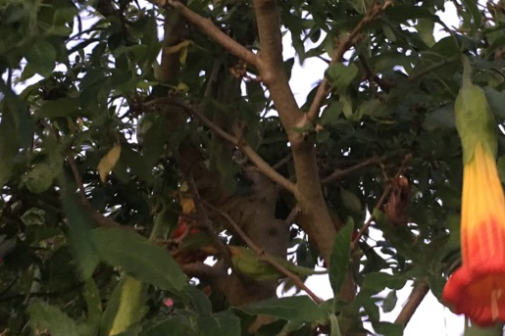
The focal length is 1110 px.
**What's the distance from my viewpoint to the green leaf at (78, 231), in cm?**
76.5

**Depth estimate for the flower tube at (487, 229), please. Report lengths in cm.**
73.9

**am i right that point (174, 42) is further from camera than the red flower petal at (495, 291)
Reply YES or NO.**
YES

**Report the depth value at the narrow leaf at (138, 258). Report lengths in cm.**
77.1

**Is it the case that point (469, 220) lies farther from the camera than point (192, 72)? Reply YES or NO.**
NO

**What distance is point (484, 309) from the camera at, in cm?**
74.8

